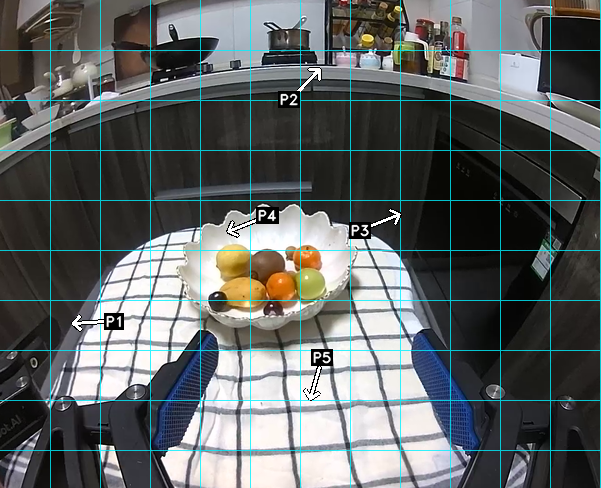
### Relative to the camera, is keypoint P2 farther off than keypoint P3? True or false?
false

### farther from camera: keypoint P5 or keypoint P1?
keypoint P1

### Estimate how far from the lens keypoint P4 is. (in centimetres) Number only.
54.0

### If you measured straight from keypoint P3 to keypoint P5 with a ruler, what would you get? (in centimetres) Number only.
85.3

